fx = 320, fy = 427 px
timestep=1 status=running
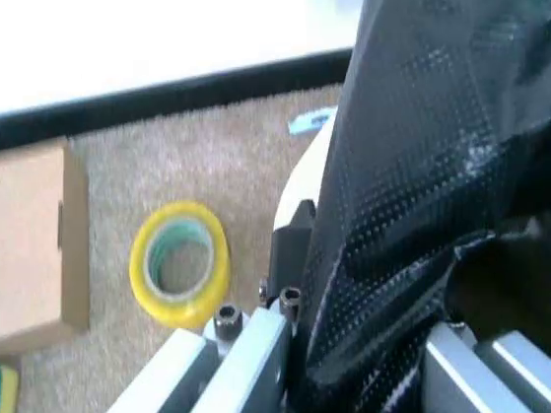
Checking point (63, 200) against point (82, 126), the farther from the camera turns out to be point (82, 126).
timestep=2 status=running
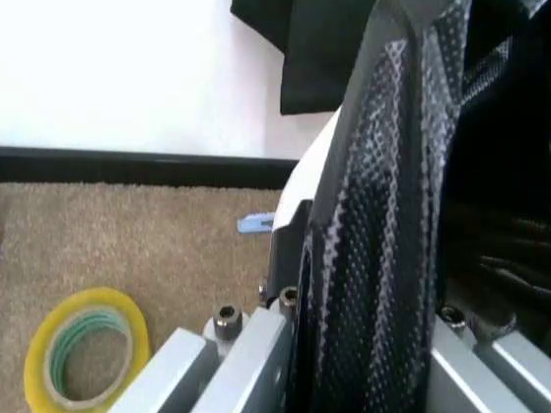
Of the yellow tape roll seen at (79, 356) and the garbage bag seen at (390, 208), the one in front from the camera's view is the garbage bag.
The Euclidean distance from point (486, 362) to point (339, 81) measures 296 mm.
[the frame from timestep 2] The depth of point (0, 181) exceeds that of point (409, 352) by 395 mm.
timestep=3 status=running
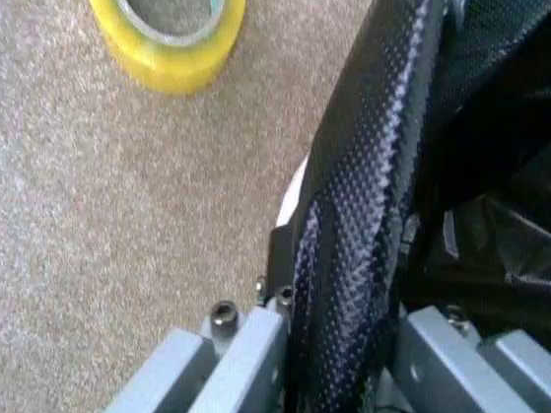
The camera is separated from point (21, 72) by 253 mm.
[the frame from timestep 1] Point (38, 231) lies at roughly 393 mm from the camera.
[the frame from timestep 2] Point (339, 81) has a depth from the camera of 341 mm.
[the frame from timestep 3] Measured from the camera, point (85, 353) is 254 mm away.
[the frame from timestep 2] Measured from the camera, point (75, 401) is 337 mm away.
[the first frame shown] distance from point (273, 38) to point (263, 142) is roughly 120 mm
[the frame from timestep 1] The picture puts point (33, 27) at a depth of 405 mm.
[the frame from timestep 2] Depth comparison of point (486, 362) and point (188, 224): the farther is point (188, 224).
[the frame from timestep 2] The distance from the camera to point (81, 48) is 371 mm.
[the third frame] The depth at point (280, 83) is 330 mm.
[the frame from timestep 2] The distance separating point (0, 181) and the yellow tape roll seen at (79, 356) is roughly 237 mm.
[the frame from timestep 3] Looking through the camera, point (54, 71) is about 260 mm away.
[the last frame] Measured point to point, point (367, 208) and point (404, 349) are 31 mm apart.
